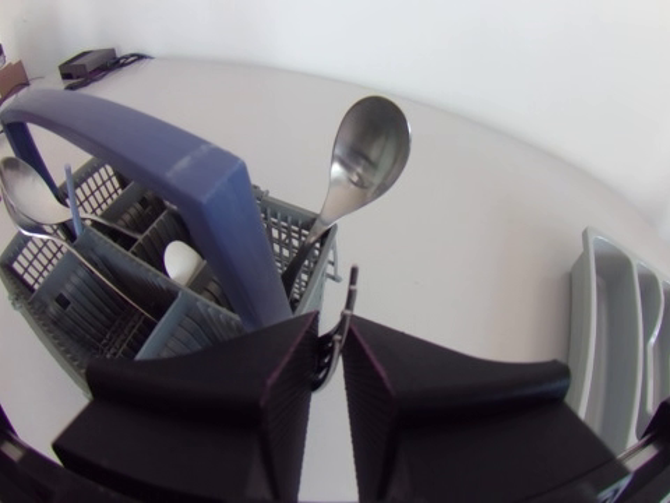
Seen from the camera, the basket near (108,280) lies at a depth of 7 in.
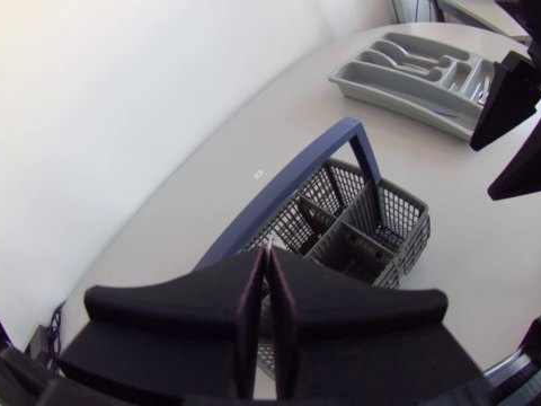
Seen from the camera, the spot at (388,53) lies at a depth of 21 in.
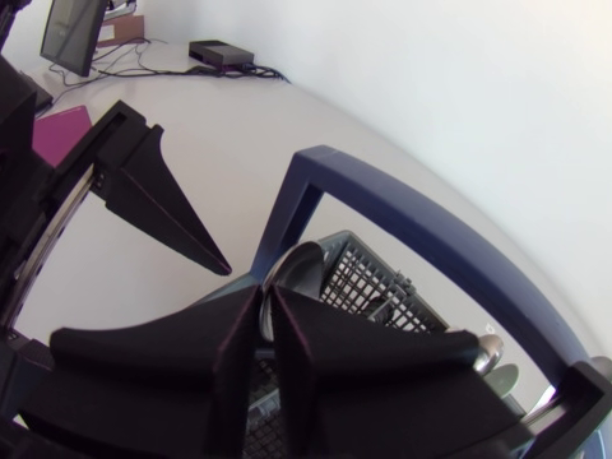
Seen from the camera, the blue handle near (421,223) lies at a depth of 3 in.
